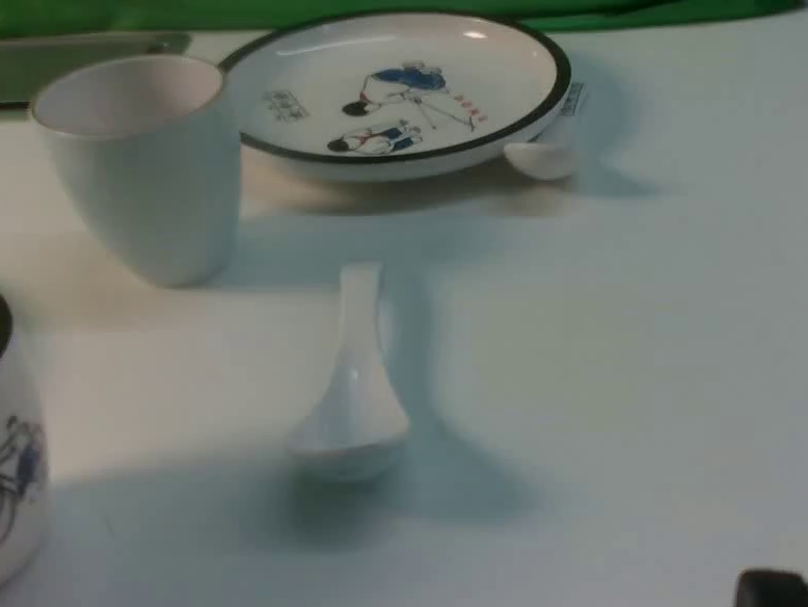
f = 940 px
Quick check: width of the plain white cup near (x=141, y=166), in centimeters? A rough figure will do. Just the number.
6
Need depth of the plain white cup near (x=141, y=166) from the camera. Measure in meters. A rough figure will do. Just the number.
0.34
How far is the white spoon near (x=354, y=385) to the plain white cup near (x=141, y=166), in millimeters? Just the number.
111
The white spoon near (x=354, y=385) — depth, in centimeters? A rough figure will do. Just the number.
34
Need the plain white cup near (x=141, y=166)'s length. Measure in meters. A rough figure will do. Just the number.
0.09
